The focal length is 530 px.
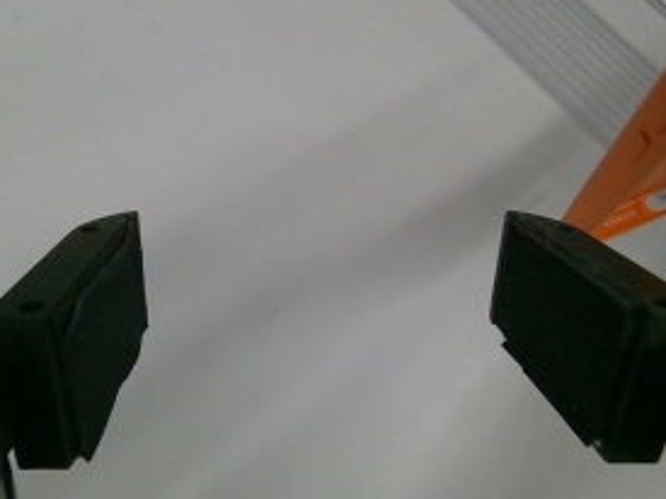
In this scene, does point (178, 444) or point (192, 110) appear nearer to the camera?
point (178, 444)

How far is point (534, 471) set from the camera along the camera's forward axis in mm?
225

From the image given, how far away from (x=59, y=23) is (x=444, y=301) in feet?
0.758

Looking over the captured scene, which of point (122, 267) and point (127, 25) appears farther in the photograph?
point (127, 25)

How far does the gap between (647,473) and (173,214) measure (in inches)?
9.30

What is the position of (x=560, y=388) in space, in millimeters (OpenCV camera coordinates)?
(38, 23, 91)

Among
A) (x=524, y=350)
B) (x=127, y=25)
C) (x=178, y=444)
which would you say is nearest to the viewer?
(x=524, y=350)

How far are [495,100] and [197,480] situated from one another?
257 millimetres

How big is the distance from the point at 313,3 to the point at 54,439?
291 mm

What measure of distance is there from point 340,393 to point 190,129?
0.455 ft

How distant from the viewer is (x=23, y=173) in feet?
0.690

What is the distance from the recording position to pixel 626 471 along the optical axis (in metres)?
0.239

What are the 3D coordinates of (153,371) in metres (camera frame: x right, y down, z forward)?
(-0.068, 0.047, 0.194)

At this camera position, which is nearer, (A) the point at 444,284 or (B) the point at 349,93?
(A) the point at 444,284

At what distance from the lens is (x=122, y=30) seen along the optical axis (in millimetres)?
257

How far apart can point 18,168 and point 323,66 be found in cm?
16.2

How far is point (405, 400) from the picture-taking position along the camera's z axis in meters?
0.221

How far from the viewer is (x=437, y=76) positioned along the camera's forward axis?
309 mm

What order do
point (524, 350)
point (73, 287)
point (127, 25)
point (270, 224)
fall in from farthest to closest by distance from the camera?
point (127, 25), point (270, 224), point (524, 350), point (73, 287)

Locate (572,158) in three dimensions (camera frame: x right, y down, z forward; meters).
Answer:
(0.136, -0.052, 0.313)

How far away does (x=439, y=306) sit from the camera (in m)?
0.245

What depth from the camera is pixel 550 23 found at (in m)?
0.359

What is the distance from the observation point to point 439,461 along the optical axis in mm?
214
